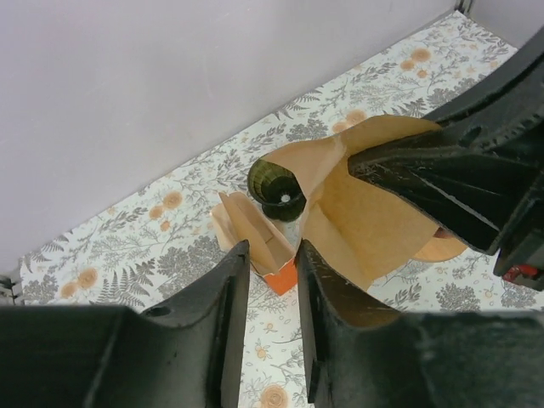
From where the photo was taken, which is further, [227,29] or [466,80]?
[466,80]

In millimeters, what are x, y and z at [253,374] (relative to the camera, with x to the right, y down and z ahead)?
(-36, 259, 505)

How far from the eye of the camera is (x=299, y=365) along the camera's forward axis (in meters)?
0.50

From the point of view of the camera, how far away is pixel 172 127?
2.058 ft

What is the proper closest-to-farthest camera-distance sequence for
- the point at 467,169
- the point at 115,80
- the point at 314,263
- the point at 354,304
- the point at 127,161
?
the point at 354,304, the point at 314,263, the point at 467,169, the point at 115,80, the point at 127,161

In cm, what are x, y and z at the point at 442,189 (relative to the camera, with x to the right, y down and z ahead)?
(7.2, -0.7, 14.4)

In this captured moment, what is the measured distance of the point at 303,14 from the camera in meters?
0.59

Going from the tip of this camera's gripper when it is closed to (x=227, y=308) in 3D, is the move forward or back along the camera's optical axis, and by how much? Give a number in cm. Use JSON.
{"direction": "back", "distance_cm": 6.6}

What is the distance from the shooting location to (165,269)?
60.8 cm

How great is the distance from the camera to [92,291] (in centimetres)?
61.5

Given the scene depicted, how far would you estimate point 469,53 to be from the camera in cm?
69.6

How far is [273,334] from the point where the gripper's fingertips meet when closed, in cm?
42.0

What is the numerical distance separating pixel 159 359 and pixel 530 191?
12.7 centimetres

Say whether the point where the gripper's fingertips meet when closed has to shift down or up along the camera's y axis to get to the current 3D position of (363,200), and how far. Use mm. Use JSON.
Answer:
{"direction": "up", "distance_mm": 22}

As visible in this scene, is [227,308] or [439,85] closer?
[227,308]

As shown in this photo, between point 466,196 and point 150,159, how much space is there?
0.62m

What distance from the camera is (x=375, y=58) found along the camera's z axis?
2.420 feet

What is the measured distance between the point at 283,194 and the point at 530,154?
1.723ft

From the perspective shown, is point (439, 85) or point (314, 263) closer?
point (314, 263)

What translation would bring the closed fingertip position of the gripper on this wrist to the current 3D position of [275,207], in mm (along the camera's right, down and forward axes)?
(0, -15, 439)

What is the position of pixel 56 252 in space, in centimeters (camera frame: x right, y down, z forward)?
(-44.6, 9.7, 66.7)

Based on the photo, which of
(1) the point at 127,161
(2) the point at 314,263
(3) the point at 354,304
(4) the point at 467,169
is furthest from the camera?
(1) the point at 127,161

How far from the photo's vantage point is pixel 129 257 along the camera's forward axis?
24.87 inches

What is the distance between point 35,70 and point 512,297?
744 millimetres

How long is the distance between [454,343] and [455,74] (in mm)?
789

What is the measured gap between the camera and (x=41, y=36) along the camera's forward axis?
41.7 centimetres

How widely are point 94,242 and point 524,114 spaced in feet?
2.37
